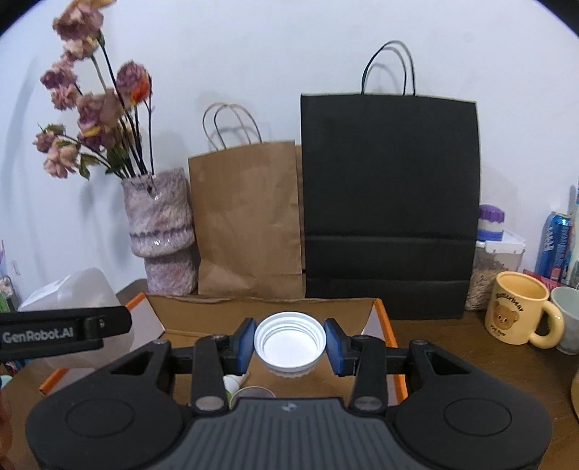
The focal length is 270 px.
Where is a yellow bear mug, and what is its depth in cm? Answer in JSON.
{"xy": [518, 311], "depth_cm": 26.1}
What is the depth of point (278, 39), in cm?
36.4
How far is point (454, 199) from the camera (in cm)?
30.8
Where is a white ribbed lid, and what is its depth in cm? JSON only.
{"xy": [289, 344], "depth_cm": 12.2}
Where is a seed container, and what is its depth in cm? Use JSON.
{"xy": [488, 267], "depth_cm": 33.5}
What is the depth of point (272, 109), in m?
0.42
